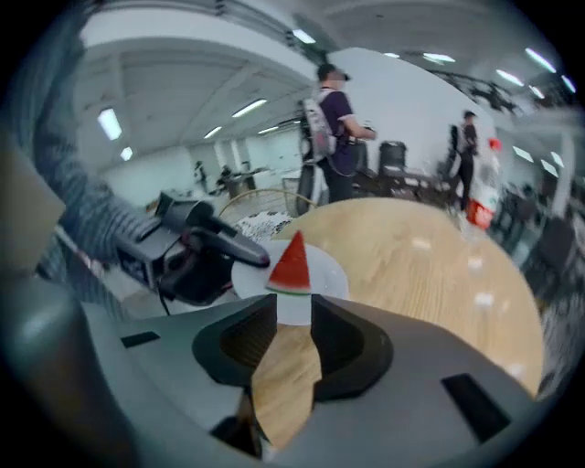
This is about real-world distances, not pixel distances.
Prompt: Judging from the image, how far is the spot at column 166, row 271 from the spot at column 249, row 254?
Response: around 9.3 cm

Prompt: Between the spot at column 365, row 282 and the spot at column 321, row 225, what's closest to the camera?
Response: the spot at column 365, row 282

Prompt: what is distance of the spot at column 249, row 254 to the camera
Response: around 16.1 cm

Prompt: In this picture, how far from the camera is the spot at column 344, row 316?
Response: around 6.8 cm

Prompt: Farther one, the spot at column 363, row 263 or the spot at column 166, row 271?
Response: the spot at column 363, row 263

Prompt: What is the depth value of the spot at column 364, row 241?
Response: around 23.9 cm

